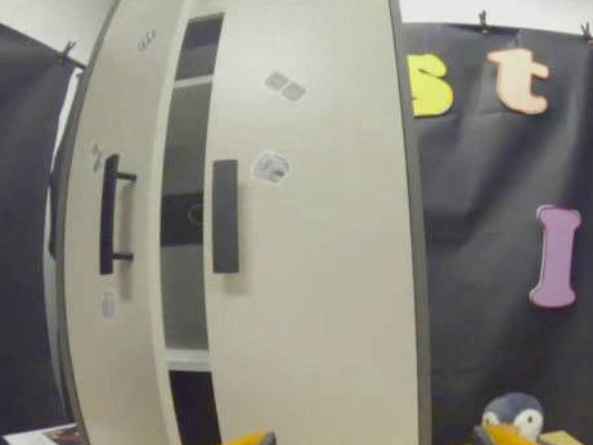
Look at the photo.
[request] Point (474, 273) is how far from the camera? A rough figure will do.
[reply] I'd say 95 cm.
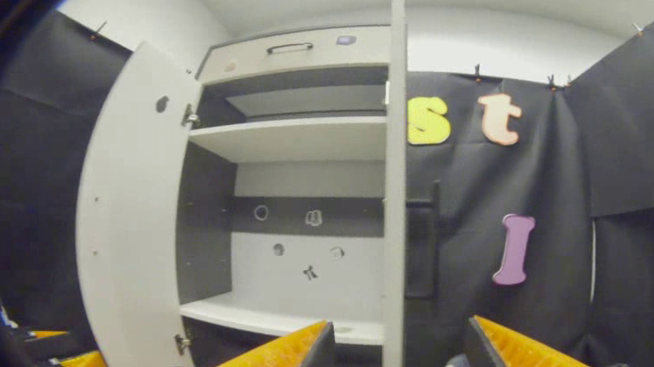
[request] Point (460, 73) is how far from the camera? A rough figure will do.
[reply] I'd say 106 cm.
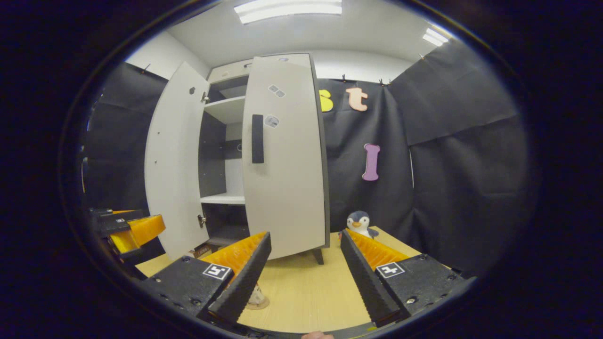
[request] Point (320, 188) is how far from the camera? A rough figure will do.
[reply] I'd say 50 cm.
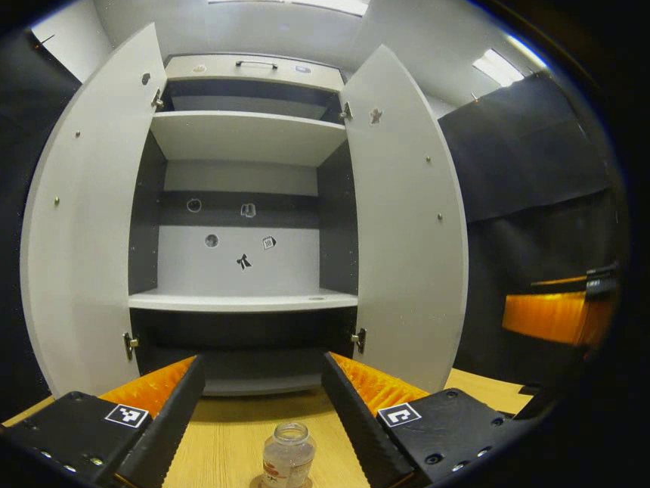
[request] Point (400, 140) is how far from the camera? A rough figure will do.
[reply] I'd say 37 cm.
